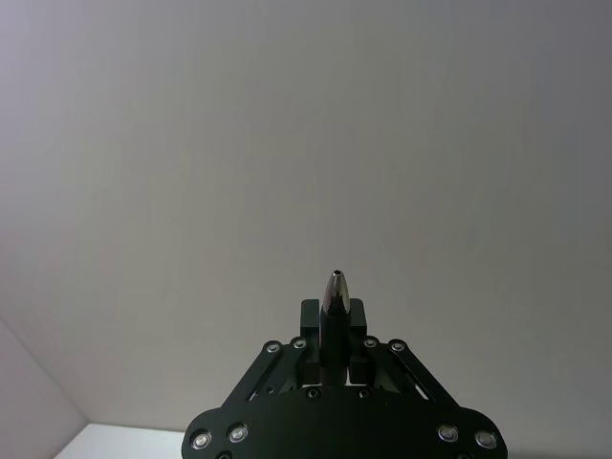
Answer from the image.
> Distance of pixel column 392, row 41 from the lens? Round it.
8 in
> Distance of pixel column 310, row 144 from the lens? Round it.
10 in
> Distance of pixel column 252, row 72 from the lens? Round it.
10 in
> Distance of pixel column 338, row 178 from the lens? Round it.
11 in
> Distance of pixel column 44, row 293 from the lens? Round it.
22 in
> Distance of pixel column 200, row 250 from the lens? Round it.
15 in
